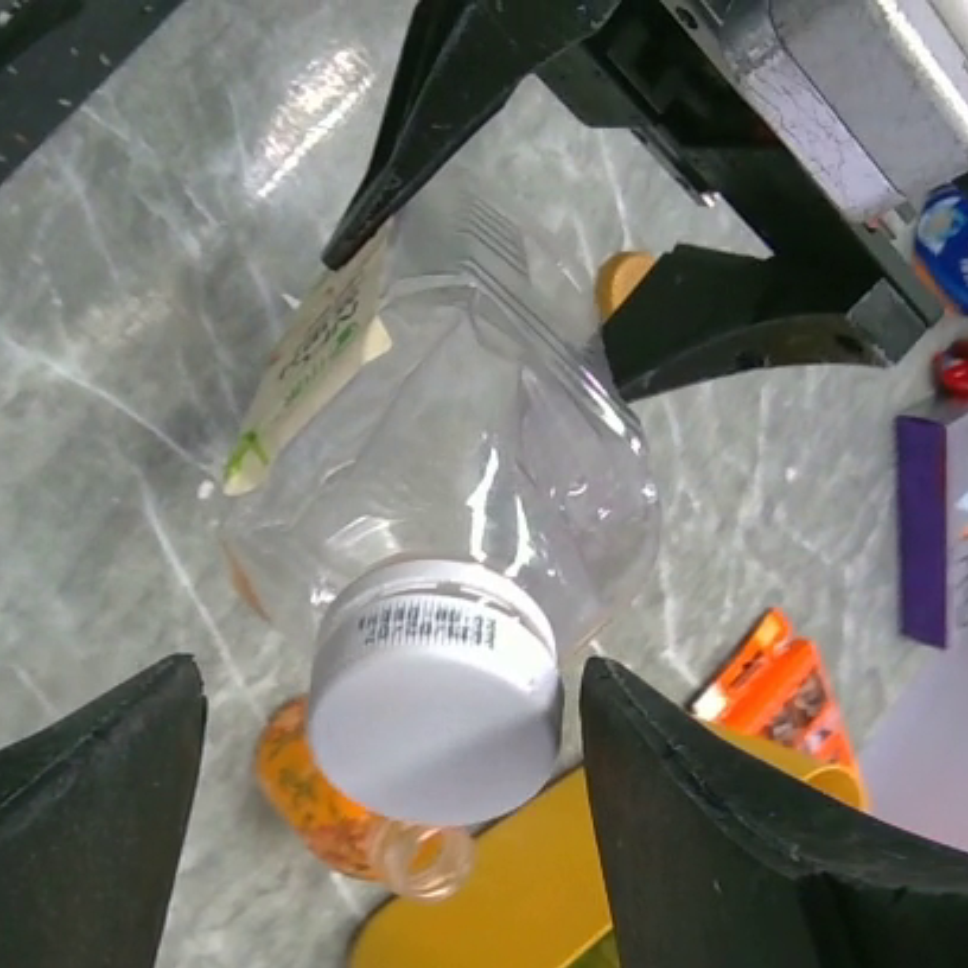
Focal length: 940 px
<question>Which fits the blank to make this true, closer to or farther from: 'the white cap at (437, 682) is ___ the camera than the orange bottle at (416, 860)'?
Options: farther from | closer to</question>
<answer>closer to</answer>
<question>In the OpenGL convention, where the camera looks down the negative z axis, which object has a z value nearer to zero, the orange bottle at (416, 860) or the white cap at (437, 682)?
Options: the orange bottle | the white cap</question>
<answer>the white cap</answer>
